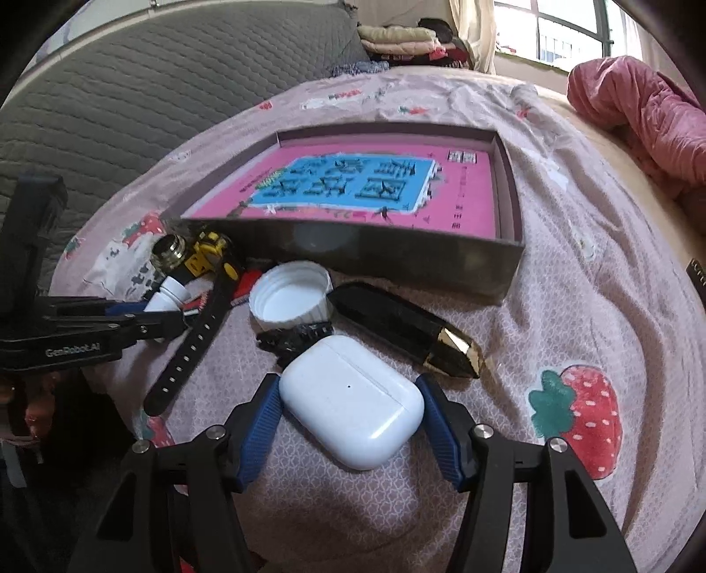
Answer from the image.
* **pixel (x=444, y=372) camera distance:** 12 cm
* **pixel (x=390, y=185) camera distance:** 21 cm
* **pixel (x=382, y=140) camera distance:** 29 cm
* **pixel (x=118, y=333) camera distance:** 11 cm
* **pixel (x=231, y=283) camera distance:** 17 cm
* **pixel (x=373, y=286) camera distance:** 14 cm
